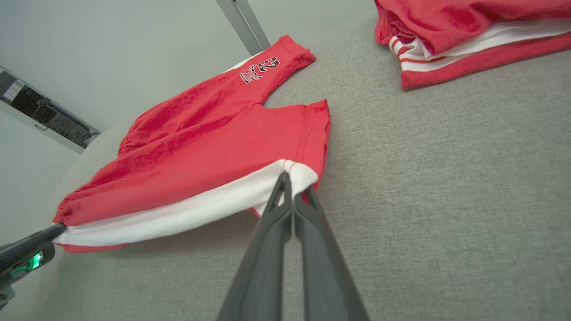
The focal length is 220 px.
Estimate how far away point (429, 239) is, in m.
0.133
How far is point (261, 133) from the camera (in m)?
0.226
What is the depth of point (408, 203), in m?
0.147
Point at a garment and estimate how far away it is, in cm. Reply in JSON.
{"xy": [208, 147], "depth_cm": 24.5}
